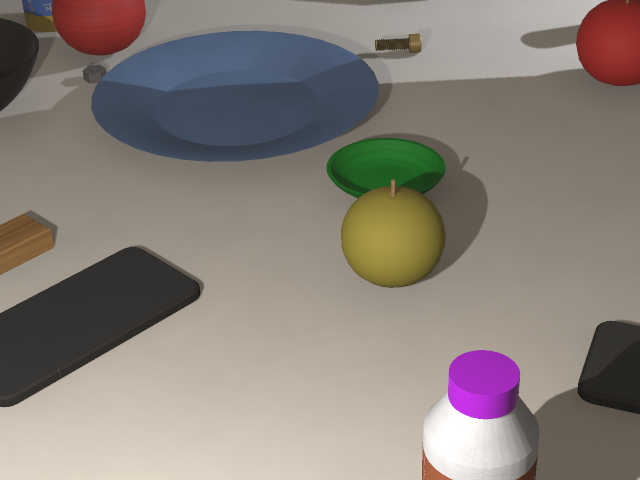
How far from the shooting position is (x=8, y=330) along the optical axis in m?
0.716

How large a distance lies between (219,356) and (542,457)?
0.190 m

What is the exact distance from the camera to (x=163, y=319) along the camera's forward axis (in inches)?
28.91

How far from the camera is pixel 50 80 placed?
100.5cm

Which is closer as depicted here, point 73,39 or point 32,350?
point 32,350

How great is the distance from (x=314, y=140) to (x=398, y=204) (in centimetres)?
16.6

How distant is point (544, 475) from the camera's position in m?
0.620

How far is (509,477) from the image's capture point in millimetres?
530

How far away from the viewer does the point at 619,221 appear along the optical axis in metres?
0.810

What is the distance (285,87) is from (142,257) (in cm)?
25.2

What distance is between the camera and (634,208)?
32.36 inches

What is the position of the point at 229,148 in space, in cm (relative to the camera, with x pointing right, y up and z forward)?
(-6.4, 6.5, 88.7)

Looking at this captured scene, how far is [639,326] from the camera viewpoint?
2.309 feet

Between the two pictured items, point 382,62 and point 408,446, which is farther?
point 382,62

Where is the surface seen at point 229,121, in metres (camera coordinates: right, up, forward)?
(-0.067, 0.088, 0.930)

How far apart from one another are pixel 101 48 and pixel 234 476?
49.5 centimetres

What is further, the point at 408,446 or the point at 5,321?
the point at 5,321
